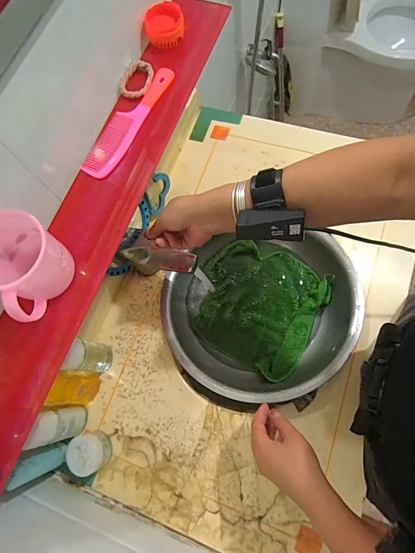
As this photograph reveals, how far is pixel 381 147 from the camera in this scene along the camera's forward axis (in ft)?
1.007

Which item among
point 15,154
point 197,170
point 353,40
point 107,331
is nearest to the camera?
point 15,154

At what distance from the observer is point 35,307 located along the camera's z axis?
377mm

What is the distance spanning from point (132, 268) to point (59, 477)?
0.382 m

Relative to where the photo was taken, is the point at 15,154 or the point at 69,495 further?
the point at 69,495

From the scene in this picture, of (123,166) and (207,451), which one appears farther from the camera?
(207,451)

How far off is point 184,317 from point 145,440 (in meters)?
0.230

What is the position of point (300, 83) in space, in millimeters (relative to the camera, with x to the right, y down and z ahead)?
(411, -850, 1435)

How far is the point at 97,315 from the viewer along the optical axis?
626mm

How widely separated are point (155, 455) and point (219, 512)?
0.432 ft

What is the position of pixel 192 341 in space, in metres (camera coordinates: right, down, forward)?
(-0.030, 0.126, 0.633)

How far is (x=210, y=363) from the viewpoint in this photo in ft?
2.001

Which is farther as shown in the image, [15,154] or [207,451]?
[207,451]

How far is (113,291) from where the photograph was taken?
641 millimetres

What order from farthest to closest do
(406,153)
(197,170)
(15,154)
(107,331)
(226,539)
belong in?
1. (197,170)
2. (107,331)
3. (226,539)
4. (15,154)
5. (406,153)

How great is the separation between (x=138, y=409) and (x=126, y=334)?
0.136 metres

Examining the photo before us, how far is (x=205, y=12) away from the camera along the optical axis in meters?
0.521

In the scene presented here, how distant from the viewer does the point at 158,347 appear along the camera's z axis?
0.601 m

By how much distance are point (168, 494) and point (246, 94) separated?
1.170 metres

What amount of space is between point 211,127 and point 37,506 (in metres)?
0.758

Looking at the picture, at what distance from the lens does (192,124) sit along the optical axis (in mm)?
738

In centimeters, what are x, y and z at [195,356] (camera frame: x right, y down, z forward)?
(-2.2, 14.7, 59.4)

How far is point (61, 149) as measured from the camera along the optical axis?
1.402 ft
